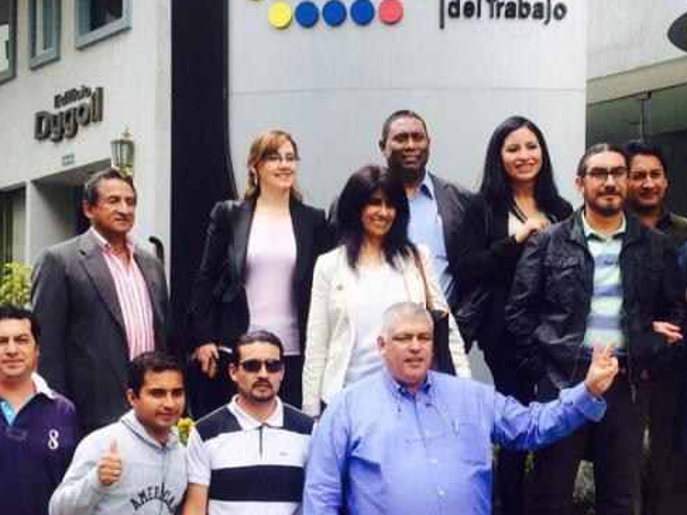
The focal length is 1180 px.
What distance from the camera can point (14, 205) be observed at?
1774cm

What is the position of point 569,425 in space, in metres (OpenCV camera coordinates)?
(0.89, 0.66, 4.63)

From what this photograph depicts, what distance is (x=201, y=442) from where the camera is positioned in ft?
15.3

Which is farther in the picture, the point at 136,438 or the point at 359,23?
the point at 359,23

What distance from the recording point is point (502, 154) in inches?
214

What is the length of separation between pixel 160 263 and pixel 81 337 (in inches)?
21.5

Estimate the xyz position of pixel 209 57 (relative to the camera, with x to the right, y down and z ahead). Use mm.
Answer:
(-1042, -1560, 9197)

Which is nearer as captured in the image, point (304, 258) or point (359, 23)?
point (304, 258)

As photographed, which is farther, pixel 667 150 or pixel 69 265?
pixel 667 150

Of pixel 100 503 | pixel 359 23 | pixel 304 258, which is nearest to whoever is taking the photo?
pixel 100 503

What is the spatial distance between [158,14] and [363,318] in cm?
880

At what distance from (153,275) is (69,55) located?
10829 mm

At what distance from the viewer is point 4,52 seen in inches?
691

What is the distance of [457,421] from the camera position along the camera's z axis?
4.69m

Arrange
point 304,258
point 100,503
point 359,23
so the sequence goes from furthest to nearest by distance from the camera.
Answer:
1. point 359,23
2. point 304,258
3. point 100,503

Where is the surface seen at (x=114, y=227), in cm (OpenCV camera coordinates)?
(-97, -13, 504)

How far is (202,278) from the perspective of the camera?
5.35 m

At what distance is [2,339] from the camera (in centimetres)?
442

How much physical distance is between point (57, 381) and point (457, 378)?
5.40ft

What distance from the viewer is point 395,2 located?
852cm

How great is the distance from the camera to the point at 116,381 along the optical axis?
493 cm

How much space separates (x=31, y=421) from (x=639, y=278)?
255 cm

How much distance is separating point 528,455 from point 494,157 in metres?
1.82
